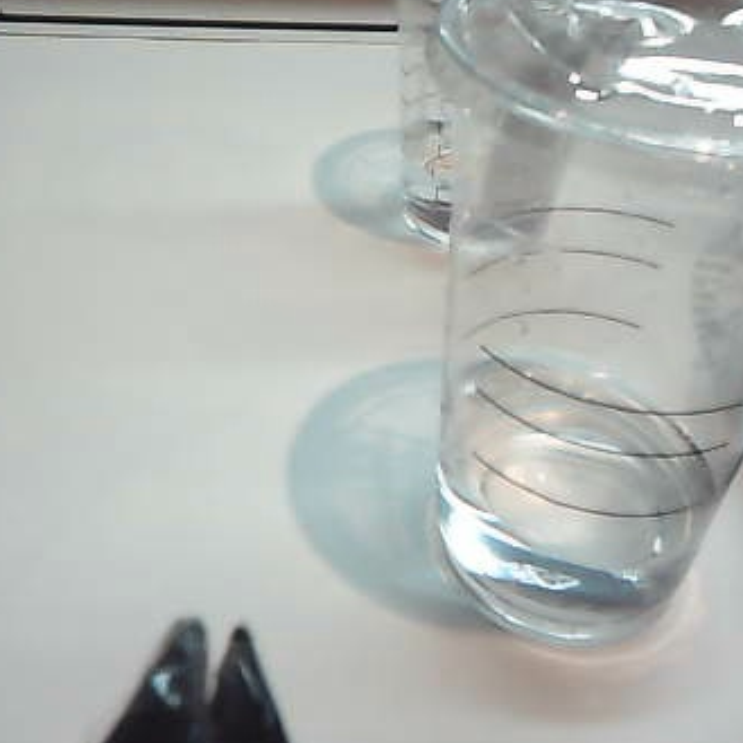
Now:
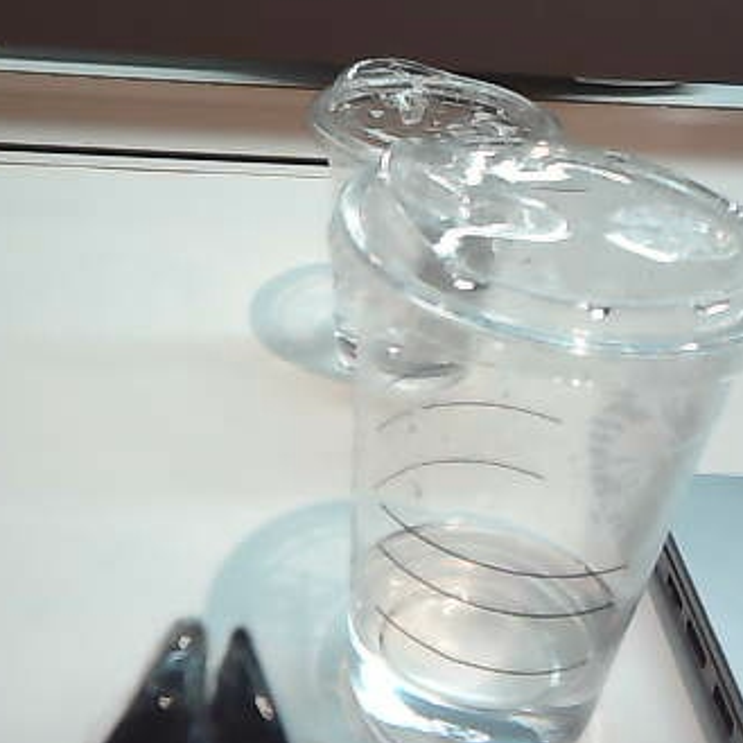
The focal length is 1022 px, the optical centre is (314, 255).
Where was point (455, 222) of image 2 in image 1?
[568, 33]
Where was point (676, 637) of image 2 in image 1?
out of view
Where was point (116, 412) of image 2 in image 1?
[182, 277]
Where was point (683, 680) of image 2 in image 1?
out of view
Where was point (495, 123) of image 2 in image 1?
out of view
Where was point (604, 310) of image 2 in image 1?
out of view
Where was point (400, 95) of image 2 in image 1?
out of view
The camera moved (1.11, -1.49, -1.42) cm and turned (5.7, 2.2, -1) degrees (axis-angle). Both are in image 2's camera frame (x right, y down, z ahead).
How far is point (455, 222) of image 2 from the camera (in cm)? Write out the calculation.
Same point in image 1: (568, 33)
Lens distortion: small
Corrected for the turn = (568, 33) rotated by (-5.7, -2.2, 1) degrees = (526, 143)
Shift in y = 143 - 222 = -79 px
Pixels from centre = 143 - 255 = -112 px
Depth = (focal length × move down - pixels from centre × move ahead) / shift = (1022 × (-1.49) - (-112) × (-1.42)) / (-79) = (-1522.78 - 159.04) / (-79) = -1681.82 / (-79) = 21.3 cm
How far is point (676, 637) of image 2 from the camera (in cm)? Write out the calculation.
Same point in image 1: out of view, so can't triangulate
Depth ≈ 30.9 cm
